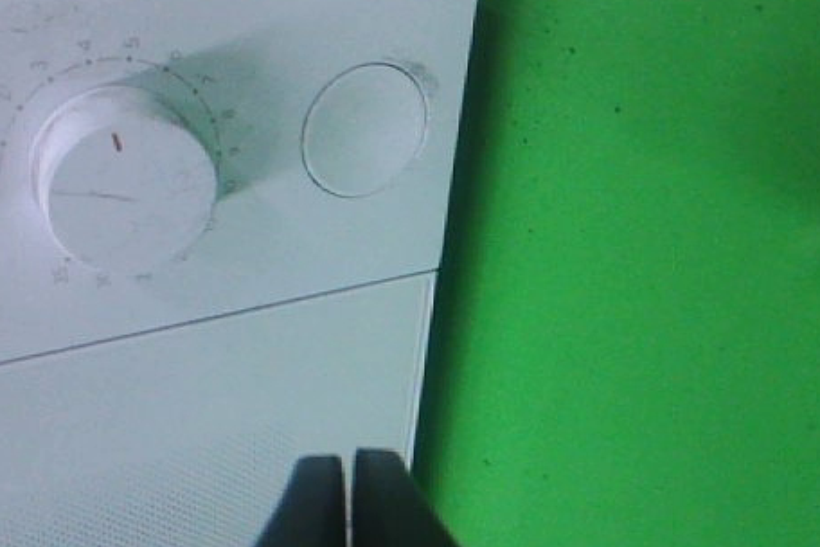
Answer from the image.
How wide must the gripper open to fit around the button? (Unit: centimetres)
3.4 centimeters
What's the distance from my viewpoint to the door? (Unit: centimetres)
24.3 centimeters
Depth of the button from the viewer? (Unit: centimetres)
21.5 centimeters
